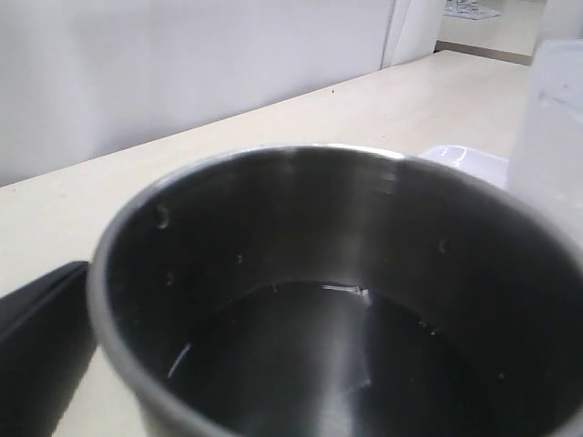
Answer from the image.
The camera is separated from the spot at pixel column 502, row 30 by 47.6 in.
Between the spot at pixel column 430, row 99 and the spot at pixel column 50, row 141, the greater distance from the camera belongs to the spot at pixel column 430, row 99.
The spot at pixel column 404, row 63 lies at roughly 32.5 in from the camera.
